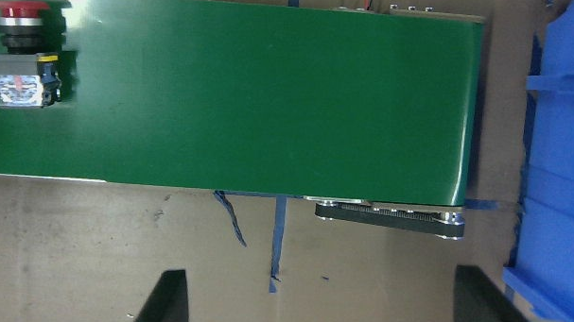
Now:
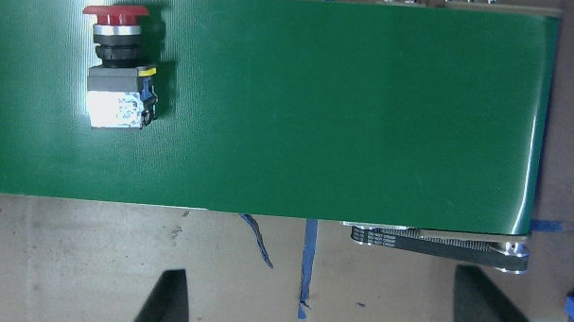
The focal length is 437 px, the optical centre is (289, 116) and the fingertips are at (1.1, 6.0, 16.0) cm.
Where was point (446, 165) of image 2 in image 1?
[392, 146]
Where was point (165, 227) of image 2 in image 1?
[147, 210]
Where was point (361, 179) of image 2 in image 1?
[320, 159]
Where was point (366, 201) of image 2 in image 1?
[325, 178]
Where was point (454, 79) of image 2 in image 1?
[396, 73]
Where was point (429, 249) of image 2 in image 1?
[383, 223]
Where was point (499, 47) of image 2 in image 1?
[434, 47]
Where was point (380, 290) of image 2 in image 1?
[342, 264]
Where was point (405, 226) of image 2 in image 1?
[359, 199]
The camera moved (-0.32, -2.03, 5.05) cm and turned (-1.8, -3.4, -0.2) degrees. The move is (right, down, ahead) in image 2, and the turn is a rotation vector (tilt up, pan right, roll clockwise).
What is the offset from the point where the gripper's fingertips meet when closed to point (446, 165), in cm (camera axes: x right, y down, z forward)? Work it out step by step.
In image 1: (392, 146)
Lens distortion: small
Without the rotation = (392, 146) rotated by (1.8, 3.4, 0.2) degrees = (420, 133)
Shift in y = 133 - 165 = -32 px
Pixels from centre = 133 - 116 = 17 px
Depth = (focal length * move down - pixels from centre * move ahead) / shift = (437 * (-2.03) - 17 * 5.05) / (-32) = (-887.11 - 85.85) / (-32) = -972.96 / (-32) = 30.4 cm
Right of the camera = (x - centre x) * depth / focal length = (446 - 289) * 30.4 / 437 = 10.9 cm
Down from the camera = (y - centre y) * depth / focal length = (165 - 116) * 30.4 / 437 = 3.4 cm
From the fingertips = (right, down, depth) - fingertips = (10.9, 3.4, 30.4) - (1.1, 6.0, 16.0) = (9.8, -2.6, 14.4) cm
Between the fingers? no
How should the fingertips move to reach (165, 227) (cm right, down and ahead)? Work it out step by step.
In image 1: (147, 210)
Lens distortion: small
Without the rotation = (147, 210) rotated by (1.8, 3.4, 0.2) degrees = (176, 194)
Shift in y = 194 - 227 = -33 px
Pixels from centre = 194 - 116 = 78 px
Depth = (focal length * move down - pixels from centre * move ahead) / shift = (437 * (-2.03) - 78 * 5.05) / (-33) = (-887.11 - 393.9) / (-33) = -1281.01 / (-33) = 38.8 cm
Right of the camera = (x - centre x) * depth / focal length = (165 - 289) * 38.8 / 437 = -11.0 cm
Down from the camera = (y - centre y) * depth / focal length = (227 - 116) * 38.8 / 437 = 9.9 cm
From the fingertips = (right, down, depth) - fingertips = (-11.0, 9.9, 38.8) - (1.1, 6.0, 16.0) = (-12.1, 3.9, 22.8) cm
Between the fingers? no
